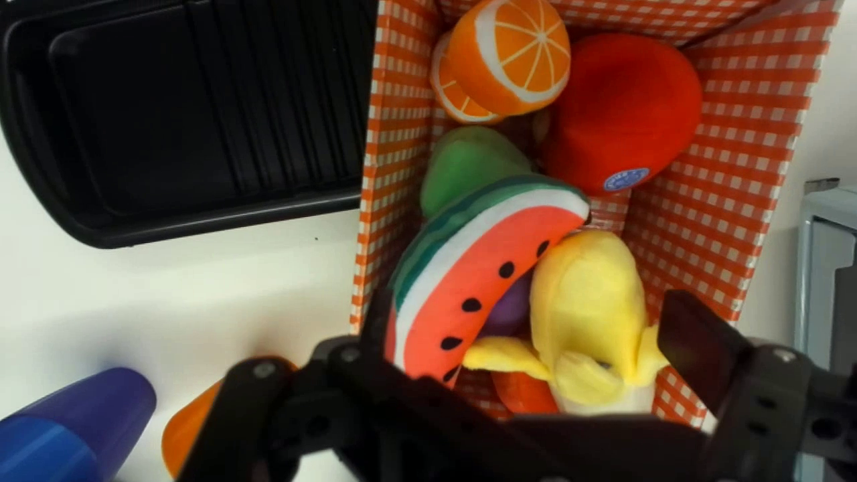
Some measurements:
If the photo were cut vertically halfway between the watermelon plushie at (486, 238) and the red plushie at (626, 111), would the watermelon plushie at (486, 238) be on the left or right piece? Format: JSON -> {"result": "left"}
With y measured downward from the top of the image, whose center has the lower y number, the red plushie at (626, 111) or the watermelon plushie at (486, 238)? Format: JSON -> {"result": "the red plushie"}
In which direction, leftward or rightward from the camera, would a sideways sweep of the watermelon plushie at (486, 238) bring it into contact with the red plushie at (626, 111)? Format: JSON -> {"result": "rightward"}
